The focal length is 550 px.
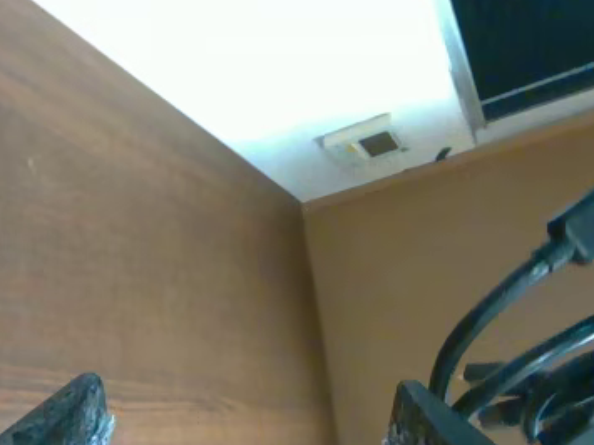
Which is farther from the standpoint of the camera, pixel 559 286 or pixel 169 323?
pixel 559 286

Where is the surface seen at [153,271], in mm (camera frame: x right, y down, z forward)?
(-170, 58, 629)

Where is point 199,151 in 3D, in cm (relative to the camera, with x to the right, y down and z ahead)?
(-14.8, -10.8, 81.5)

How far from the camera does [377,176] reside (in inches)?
43.60

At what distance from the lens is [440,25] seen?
0.72m

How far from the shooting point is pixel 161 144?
0.72 meters

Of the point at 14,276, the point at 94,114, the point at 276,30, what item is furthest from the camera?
the point at 276,30

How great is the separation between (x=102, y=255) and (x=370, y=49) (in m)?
0.44

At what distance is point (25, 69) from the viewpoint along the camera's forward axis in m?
0.52

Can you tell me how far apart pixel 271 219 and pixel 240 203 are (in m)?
0.12

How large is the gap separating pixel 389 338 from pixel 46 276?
0.70m

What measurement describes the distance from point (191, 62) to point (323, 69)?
0.18m

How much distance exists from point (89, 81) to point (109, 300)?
0.845 feet

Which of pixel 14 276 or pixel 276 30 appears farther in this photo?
pixel 276 30

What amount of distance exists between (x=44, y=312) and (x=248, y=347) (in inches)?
14.60

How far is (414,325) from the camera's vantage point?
1020 mm

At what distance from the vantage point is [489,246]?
1007mm

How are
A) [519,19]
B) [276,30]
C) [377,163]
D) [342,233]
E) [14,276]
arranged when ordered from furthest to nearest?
1. [342,233]
2. [377,163]
3. [519,19]
4. [276,30]
5. [14,276]

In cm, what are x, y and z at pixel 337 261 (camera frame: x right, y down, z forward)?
(7.9, 8.0, 112.2)

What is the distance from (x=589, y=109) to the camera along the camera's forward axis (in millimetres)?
1012

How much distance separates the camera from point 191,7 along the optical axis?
2.007ft

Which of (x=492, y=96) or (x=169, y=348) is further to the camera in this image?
(x=492, y=96)

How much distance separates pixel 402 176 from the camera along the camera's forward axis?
111.9cm
